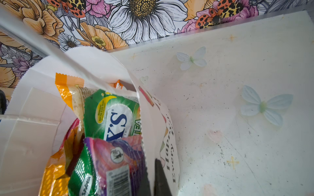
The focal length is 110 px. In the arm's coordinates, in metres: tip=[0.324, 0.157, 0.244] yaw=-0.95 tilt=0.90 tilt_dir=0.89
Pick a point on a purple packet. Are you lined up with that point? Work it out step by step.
Purple packet: at (117, 152)
Going straight down, the gripper lands at: (166, 161)
Offset right in the picture ≈ -0.024 m
Offset up in the picture ≈ 0.010 m
Picture right, in the arm's axes = (cos(yaw), sin(yaw)) = (cos(-0.95), sin(-0.95)) = (0.582, -0.813)
Picture up, in the arm's axes = (-sin(yaw), cos(yaw)) = (0.813, 0.582)
Move = offset right * picture right + offset up * picture up = -0.024 * (0.582, -0.813) + 0.010 * (0.813, 0.582) = (-0.006, 0.025) m
New position = tip + move = (0.324, 0.157) + (-0.006, 0.025) = (0.318, 0.182) m
Distance to move = sqrt((-0.006)^2 + 0.025^2) = 0.026 m
Lined up (within 0.02 m)? 0.026 >= 0.02, so no
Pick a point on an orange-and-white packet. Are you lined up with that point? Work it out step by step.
Orange-and-white packet: at (69, 88)
Going straight down, the gripper lands at: (166, 161)
Offset right in the picture ≈ -0.101 m
Offset up in the picture ≈ 0.079 m
Picture right, in the arm's axes = (cos(yaw), sin(yaw)) = (cos(-0.95), sin(-0.95)) = (0.582, -0.813)
Picture up, in the arm's axes = (-sin(yaw), cos(yaw)) = (0.813, 0.582)
Move = offset right * picture right + offset up * picture up = -0.101 * (0.582, -0.813) + 0.079 * (0.813, 0.582) = (0.005, 0.128) m
New position = tip + move = (0.324, 0.157) + (0.005, 0.128) = (0.329, 0.285) m
Distance to move = sqrt(0.005^2 + 0.128^2) = 0.128 m
Lined up (within 0.02 m)? 0.128 >= 0.02, so no
